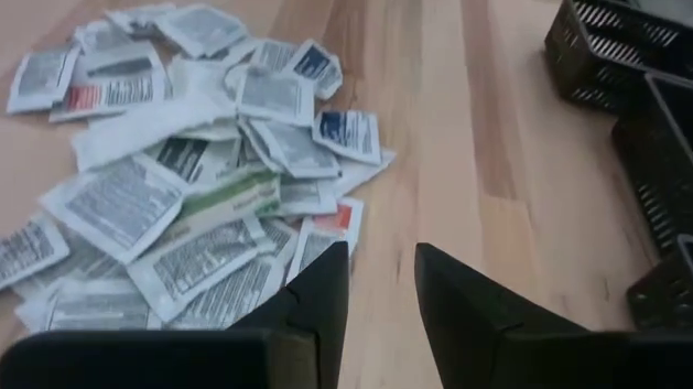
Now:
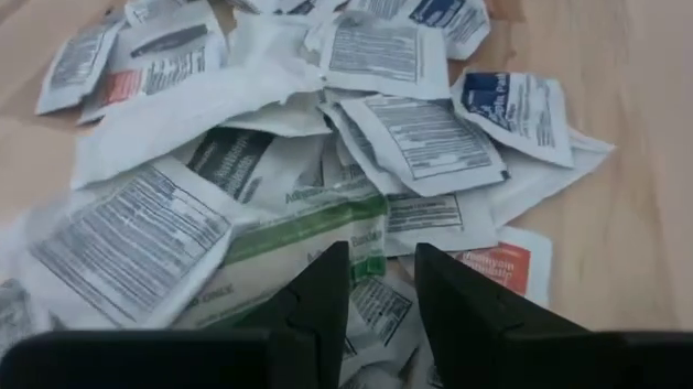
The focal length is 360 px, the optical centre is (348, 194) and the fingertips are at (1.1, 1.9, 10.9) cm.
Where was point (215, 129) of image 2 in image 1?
[172, 139]
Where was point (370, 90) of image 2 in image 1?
[267, 118]
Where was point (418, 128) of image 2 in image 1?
[293, 142]
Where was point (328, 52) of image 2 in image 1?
[241, 93]
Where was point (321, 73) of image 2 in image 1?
[236, 105]
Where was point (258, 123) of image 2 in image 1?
[197, 133]
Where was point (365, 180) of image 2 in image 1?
[263, 165]
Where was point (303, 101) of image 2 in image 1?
[224, 121]
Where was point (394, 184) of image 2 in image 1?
[280, 168]
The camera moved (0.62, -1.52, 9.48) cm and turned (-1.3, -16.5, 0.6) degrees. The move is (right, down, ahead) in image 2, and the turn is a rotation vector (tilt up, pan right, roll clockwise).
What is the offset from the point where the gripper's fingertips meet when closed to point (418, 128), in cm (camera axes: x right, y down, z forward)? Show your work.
Match in image 1: (293, 142)
Lens distortion: small
Corrected for the turn = (293, 142) rotated by (1.3, 16.5, -0.6) degrees = (397, 134)
Shift in x = 397 − 418 = -21 px
Pixels from centre = 397 − 348 = 49 px
Depth = (focal length × move right − pixels from centre × move ahead) / shift = (360 × 0.62 − 49 × 9.48) / (-21) = (223.2 − 464.52) / (-21) = -241.32 / (-21) = 11.5 cm
Right of the camera = (x − centre x) × depth / focal length = (418 − 348) × 11.5 / 360 = 2.2 cm
Down from the camera = (y − centre y) × depth / focal length = (128 − 194) × 11.5 / 360 = -2.1 cm
Offset = (right, down, depth) − fingertips = (2.2, -2.1, 11.5) − (1.1, 1.9, 10.9) = (1.1, -4.0, 0.6) cm
If I closed now, would that point be between the fingertips? no
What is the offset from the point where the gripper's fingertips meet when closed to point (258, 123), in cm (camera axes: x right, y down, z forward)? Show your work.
Match in image 1: (197, 133)
Lens distortion: small
Corrected for the turn = (197, 133) rotated by (1.3, 16.5, -0.6) degrees = (308, 130)
Shift in x = 308 − 258 = 50 px
Pixels from centre = 308 − 348 = -40 px
Depth = (focal length × move right − pixels from centre × move ahead) / shift = (360 × 0.62 − (-40) × 9.48) / 50 = (223.2 − (-379.2)) / 50 = 602.4 / 50 = 12.0 cm
Right of the camera = (x − centre x) × depth / focal length = (258 − 348) × 12.0 / 360 = -3.0 cm
Down from the camera = (y − centre y) × depth / focal length = (123 − 194) × 12.0 / 360 = -2.4 cm
Offset = (right, down, depth) − fingertips = (-3.0, -2.4, 12.0) − (1.1, 1.9, 10.9) = (-4.1, -4.3, 1.1) cm
If I closed now, would that point be between the fingertips? no
